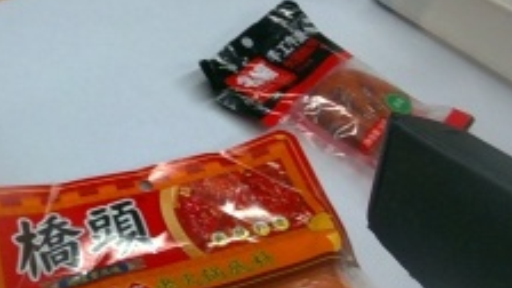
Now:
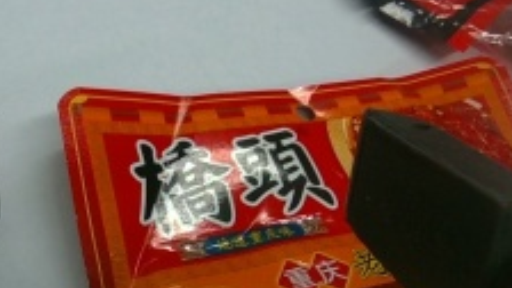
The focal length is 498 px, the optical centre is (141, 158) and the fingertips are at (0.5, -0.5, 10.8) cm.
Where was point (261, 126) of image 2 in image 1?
[110, 199]
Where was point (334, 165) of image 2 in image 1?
[159, 221]
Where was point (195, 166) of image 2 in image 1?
[58, 231]
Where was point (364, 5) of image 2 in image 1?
[210, 97]
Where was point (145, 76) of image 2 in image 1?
[35, 171]
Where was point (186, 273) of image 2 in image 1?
out of view
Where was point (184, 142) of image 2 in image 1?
[52, 216]
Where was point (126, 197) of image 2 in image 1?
[8, 257]
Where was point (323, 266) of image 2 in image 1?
out of view
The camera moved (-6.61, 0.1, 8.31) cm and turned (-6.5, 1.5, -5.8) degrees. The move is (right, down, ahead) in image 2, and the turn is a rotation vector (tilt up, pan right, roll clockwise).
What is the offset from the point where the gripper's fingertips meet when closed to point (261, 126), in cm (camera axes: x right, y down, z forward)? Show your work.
Same point in image 1: (110, 199)
Lens distortion: small
With the camera's turn undone = (110, 199) rotated by (6.5, -1.5, 5.8) degrees = (96, 139)
Shift in x = 96 - 261 = -165 px
Pixels from centre = 96 - 141 = -45 px
Depth = (focal length * move right - pixels from centre * move ahead) / shift = (498 * (-6.61) - (-45) * 8.31) / (-165) = (-3291.78 - (-373.95)) / (-165) = -2917.83 / (-165) = 17.7 cm
Right of the camera = (x - centre x) * depth / focal length = (261 - 141) * 17.7 / 498 = 4.3 cm
Down from the camera = (y - centre y) * depth / focal length = (126 - 158) * 17.7 / 498 = -1.1 cm
From the fingertips = (right, down, depth) - fingertips = (4.3, -1.1, 17.7) - (0.5, -0.5, 10.8) = (3.8, -0.6, 6.9) cm
Is that point where the fingertips would close? no
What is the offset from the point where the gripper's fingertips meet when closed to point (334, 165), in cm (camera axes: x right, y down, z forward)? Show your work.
Same point in image 1: (159, 221)
Lens distortion: small
With the camera's turn undone = (159, 221) rotated by (6.5, -1.5, 5.8) degrees = (142, 165)
Shift in x = 142 - 334 = -192 px
Pixels from centre = 142 - 141 = 1 px
Depth = (focal length * move right - pixels from centre * move ahead) / shift = (498 * (-6.61) - 1 * 8.31) / (-192) = (-3291.78 - 8.31) / (-192) = -3300.09 / (-192) = 17.2 cm
Right of the camera = (x - centre x) * depth / focal length = (334 - 141) * 17.2 / 498 = 6.7 cm
Down from the camera = (y - centre y) * depth / focal length = (165 - 158) * 17.2 / 498 = 0.2 cm
From the fingertips = (right, down, depth) - fingertips = (6.7, 0.2, 17.2) - (0.5, -0.5, 10.8) = (6.2, 0.7, 6.4) cm
Is that point where the fingertips would close? no
